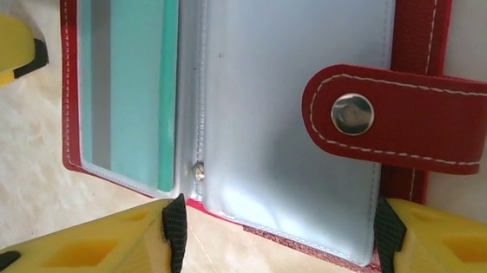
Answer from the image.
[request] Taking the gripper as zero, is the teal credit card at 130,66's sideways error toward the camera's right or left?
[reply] left
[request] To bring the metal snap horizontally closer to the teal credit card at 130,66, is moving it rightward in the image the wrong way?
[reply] yes
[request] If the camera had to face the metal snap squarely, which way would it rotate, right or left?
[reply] right
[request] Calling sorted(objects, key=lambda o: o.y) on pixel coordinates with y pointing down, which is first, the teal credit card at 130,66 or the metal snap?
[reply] the teal credit card
